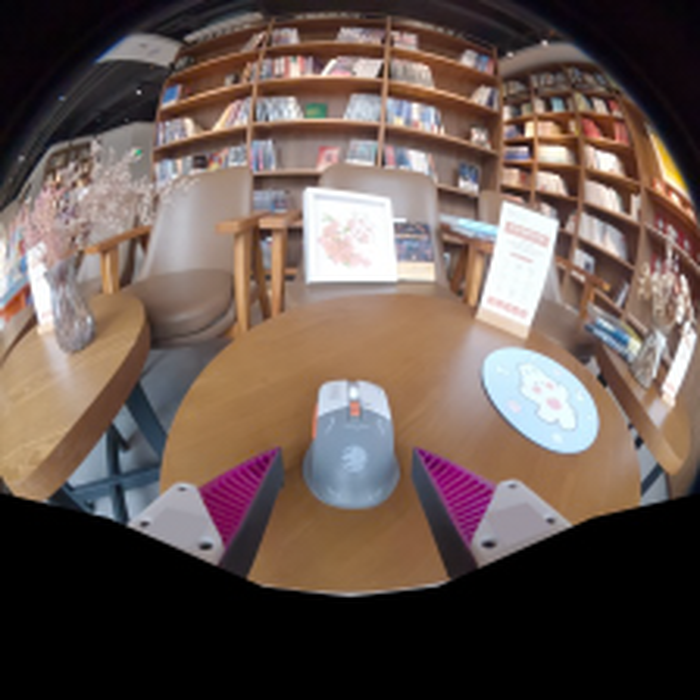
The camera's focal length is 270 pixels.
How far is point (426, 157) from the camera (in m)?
1.437
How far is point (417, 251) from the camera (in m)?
0.861
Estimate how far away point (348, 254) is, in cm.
77.6
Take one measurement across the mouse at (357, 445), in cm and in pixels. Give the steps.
Actual size ≈ 5.8 cm
Edges: (310, 445), (392, 445)
Size in the image = 392 − 310 = 82 px
